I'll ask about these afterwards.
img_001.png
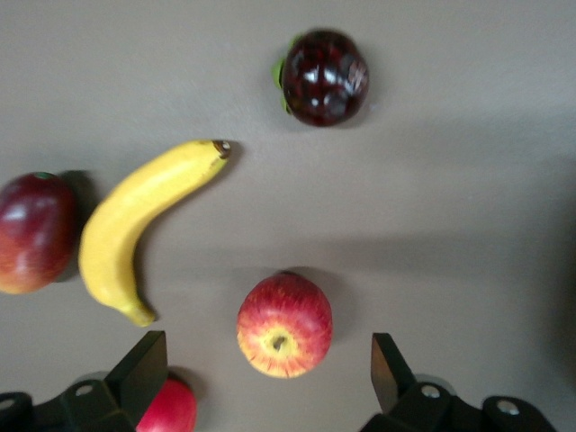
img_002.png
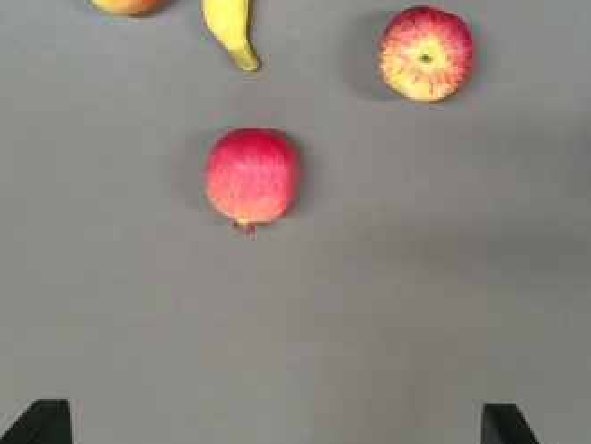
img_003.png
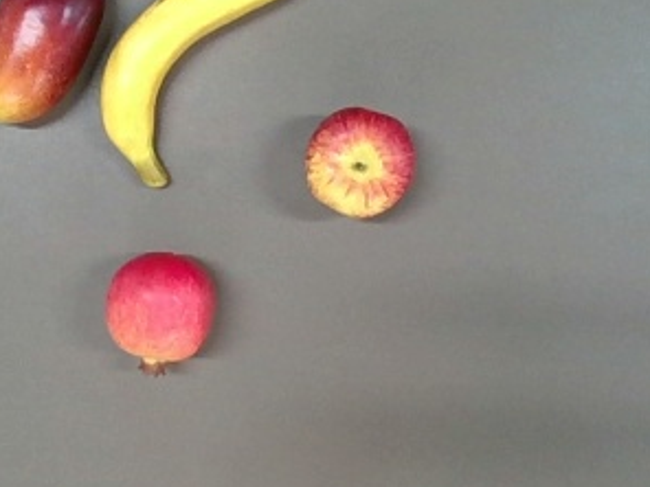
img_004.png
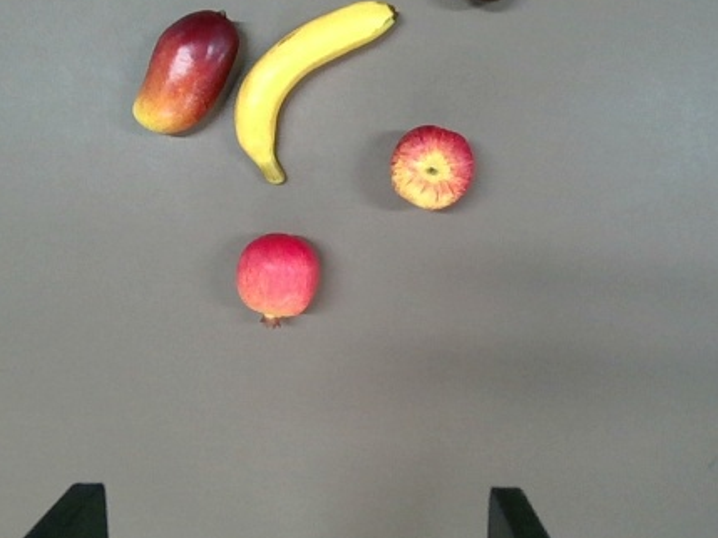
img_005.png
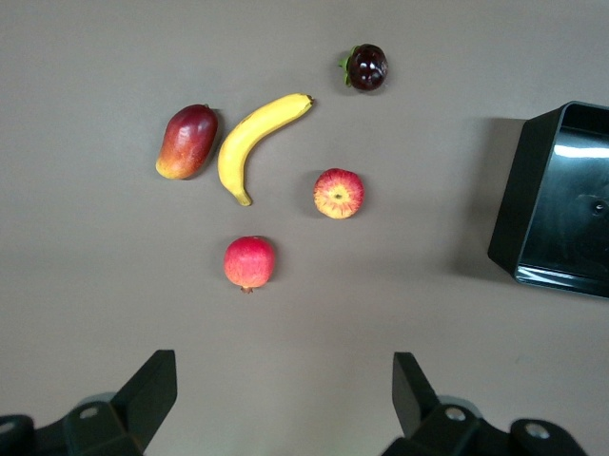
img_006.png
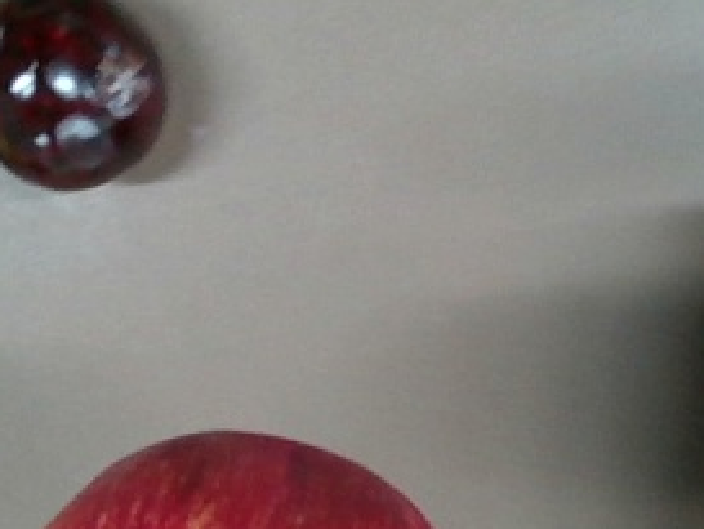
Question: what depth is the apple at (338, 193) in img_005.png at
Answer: 52.0 centimetres.

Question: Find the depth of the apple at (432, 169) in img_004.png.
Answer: 56.4 centimetres.

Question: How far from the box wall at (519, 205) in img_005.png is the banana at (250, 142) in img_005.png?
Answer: 39.5 centimetres.

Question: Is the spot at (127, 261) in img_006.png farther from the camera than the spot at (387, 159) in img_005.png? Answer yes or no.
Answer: No.

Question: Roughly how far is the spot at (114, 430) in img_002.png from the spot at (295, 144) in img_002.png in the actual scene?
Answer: 33.4 centimetres.

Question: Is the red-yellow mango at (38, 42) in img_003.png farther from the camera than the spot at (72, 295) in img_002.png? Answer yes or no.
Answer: No.

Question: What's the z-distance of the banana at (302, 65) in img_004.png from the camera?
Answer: 57.8 centimetres.

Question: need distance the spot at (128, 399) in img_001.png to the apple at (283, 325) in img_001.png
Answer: 13.8 centimetres.

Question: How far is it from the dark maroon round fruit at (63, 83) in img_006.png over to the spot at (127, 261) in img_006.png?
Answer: 7.6 centimetres.

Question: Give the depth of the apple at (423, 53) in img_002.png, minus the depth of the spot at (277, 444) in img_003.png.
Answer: -13.0 centimetres.

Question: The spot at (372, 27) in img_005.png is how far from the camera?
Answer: 53.7 centimetres.

